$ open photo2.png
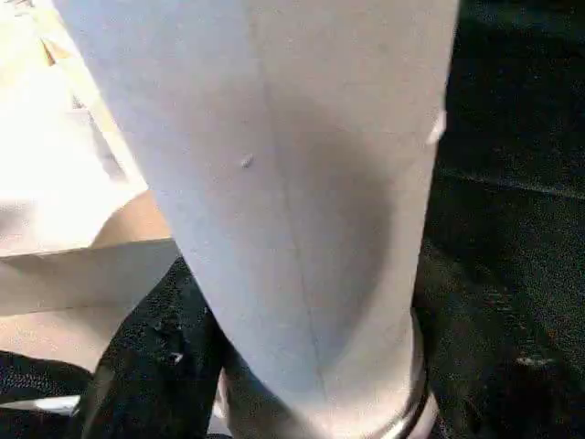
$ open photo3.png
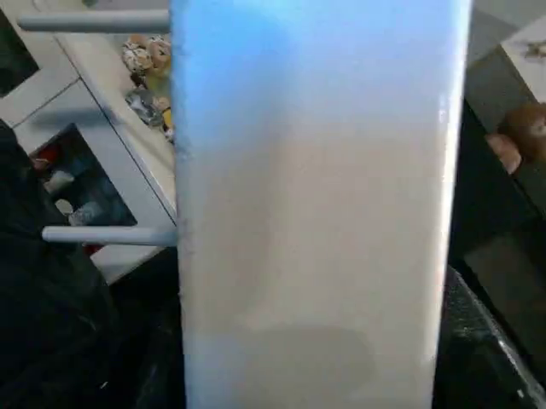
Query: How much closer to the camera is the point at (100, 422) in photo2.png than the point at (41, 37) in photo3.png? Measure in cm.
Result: 63.5cm
